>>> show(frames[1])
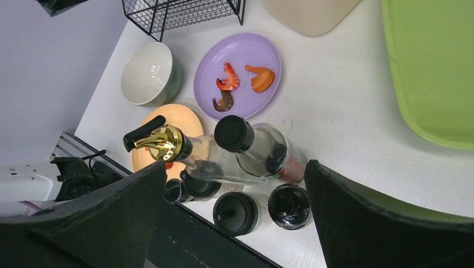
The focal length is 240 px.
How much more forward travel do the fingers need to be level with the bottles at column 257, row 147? 59mm.
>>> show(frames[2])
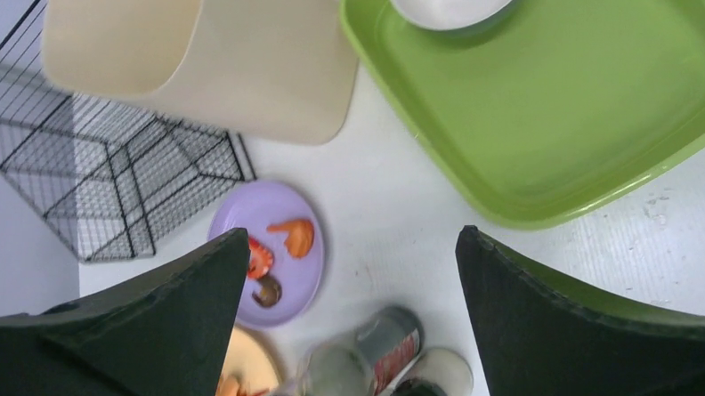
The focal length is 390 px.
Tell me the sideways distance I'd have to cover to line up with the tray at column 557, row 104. 213mm to the right.
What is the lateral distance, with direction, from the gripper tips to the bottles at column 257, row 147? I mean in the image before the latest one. 21mm to the right.
